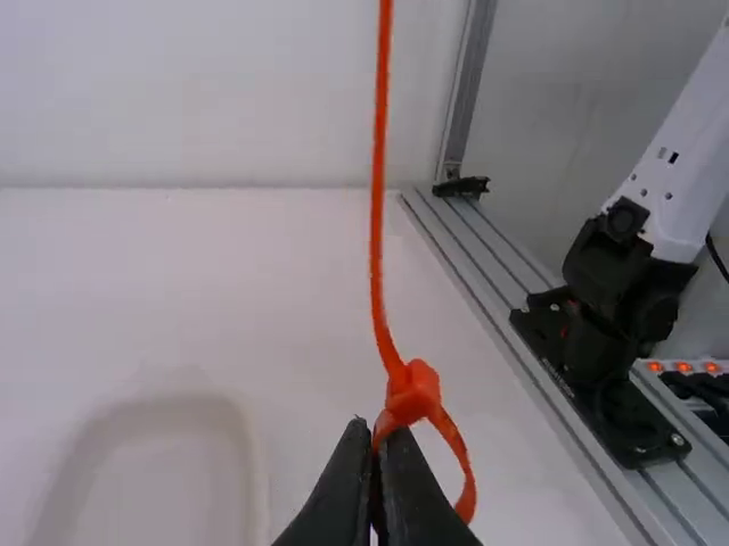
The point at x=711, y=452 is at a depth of 0.39 metres.
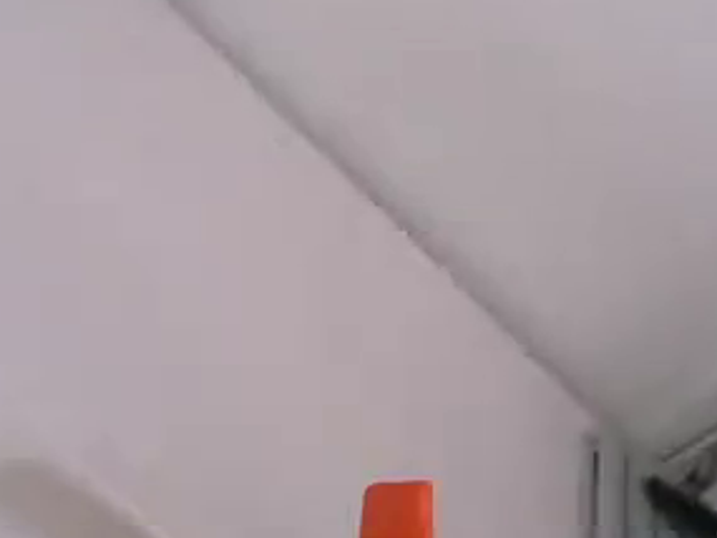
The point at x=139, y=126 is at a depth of 0.76 metres.
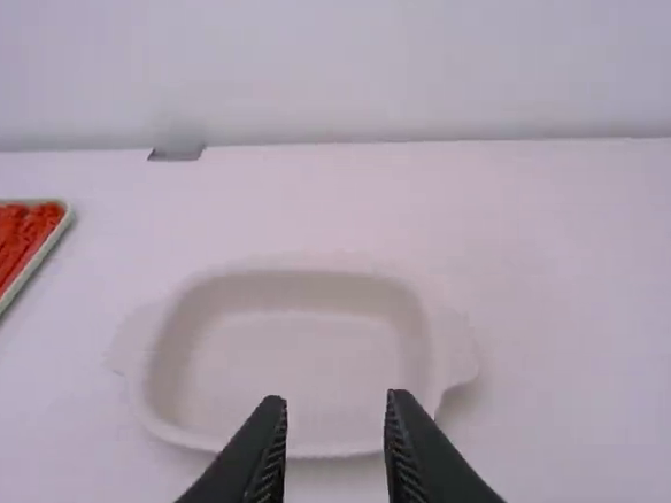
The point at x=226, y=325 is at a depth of 0.35 metres.
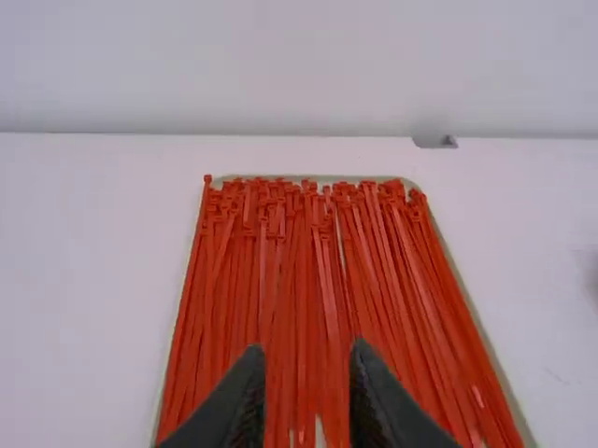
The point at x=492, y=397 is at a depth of 0.27 metres.
